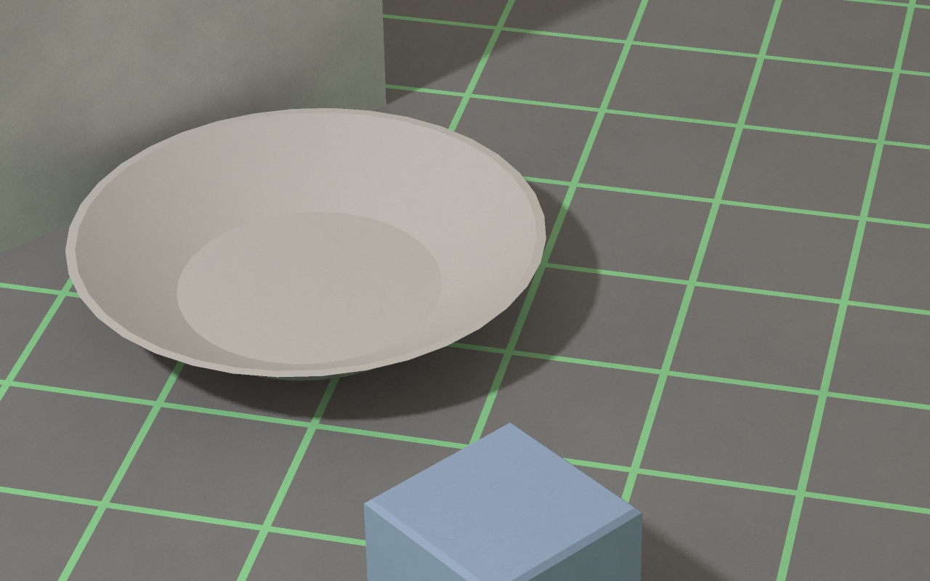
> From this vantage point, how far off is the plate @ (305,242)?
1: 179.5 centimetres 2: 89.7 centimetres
2
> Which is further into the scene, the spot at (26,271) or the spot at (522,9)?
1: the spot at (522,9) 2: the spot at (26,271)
1
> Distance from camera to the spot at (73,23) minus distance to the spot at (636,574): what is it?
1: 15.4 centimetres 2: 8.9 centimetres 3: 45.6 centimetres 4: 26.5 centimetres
1
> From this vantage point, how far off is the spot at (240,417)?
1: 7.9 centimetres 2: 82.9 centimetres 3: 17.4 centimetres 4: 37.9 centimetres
2
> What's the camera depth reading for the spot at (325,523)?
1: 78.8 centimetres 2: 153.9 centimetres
1
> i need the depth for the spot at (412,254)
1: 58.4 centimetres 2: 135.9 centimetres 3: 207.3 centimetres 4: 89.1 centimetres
4
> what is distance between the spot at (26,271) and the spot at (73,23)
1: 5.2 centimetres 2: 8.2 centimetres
2
